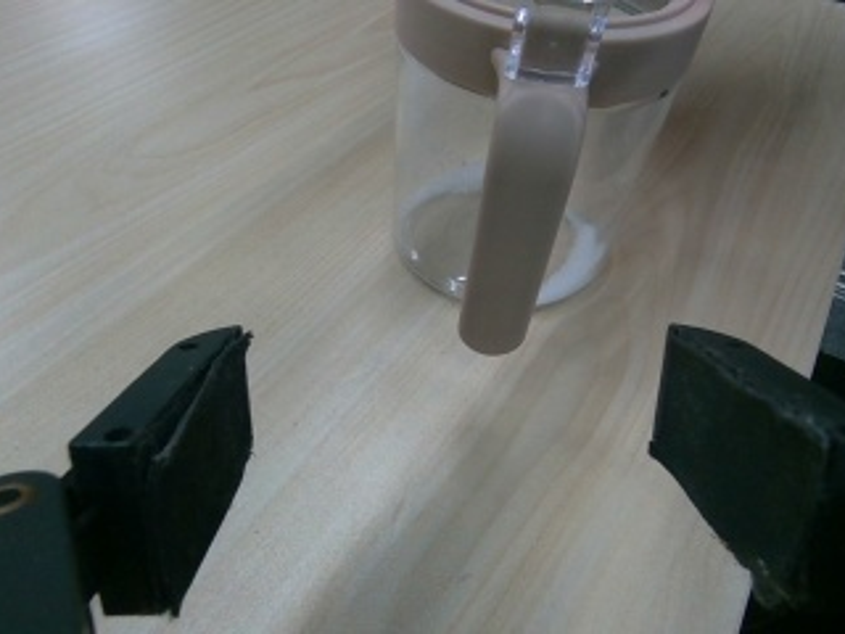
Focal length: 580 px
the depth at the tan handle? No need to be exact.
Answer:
11 centimeters
